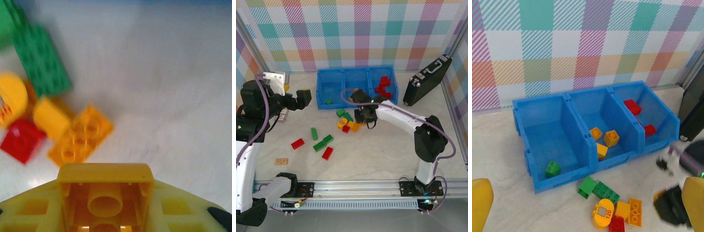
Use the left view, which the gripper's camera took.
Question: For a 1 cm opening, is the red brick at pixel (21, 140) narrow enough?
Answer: no

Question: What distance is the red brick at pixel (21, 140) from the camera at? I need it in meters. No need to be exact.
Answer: ~0.18 m

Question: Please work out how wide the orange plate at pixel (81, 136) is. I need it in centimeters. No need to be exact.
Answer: ~3 cm

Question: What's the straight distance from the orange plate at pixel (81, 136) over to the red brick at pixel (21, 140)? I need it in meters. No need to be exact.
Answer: ~0.06 m

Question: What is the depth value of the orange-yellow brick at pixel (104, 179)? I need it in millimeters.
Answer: ~71 mm

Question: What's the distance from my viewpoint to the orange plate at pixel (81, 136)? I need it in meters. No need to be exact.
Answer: ~0.17 m

